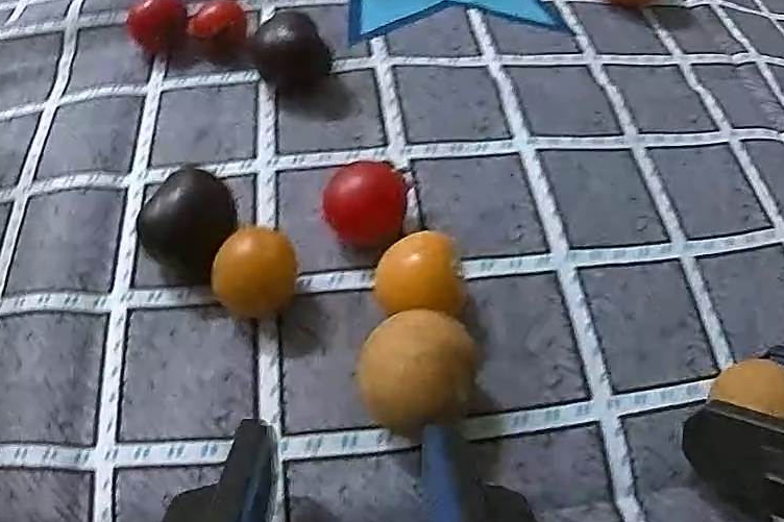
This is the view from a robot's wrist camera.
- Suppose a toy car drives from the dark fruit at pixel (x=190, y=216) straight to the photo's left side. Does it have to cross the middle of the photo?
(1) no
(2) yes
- 1
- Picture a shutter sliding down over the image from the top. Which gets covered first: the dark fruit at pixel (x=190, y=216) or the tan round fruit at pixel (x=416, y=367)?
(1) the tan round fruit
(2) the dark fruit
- 2
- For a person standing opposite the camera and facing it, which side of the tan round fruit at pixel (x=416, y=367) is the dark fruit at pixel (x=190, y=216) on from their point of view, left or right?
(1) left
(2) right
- 2
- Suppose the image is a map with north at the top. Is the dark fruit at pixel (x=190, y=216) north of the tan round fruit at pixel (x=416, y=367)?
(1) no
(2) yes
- 2
